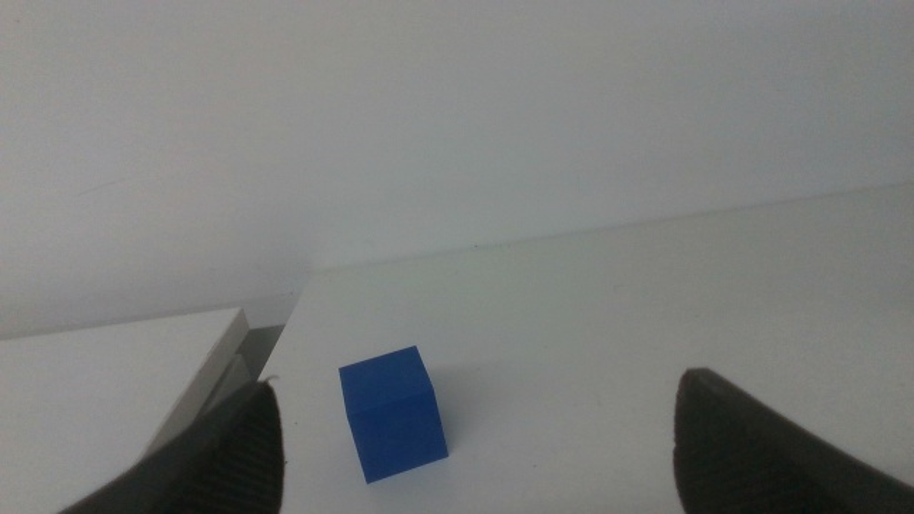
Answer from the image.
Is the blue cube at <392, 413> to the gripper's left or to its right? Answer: left
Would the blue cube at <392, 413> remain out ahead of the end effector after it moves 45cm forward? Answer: No.
